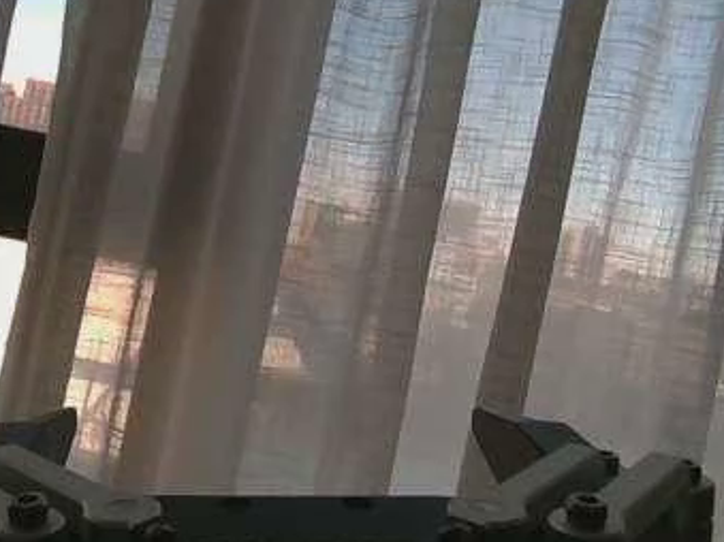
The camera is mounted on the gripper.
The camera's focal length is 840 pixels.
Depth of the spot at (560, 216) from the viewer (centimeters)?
The distance between the lens and the spot at (560, 216) is 531.1 centimeters.

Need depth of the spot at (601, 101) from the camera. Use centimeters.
The camera sees the spot at (601, 101) at a depth of 550.8 centimeters.

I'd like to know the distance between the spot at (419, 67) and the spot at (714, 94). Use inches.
The actual distance between the spot at (419, 67) and the spot at (714, 94) is close to 72.4 inches.

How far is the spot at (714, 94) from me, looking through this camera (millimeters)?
The depth of the spot at (714, 94) is 5554 millimeters.

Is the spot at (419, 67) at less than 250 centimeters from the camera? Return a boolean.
false

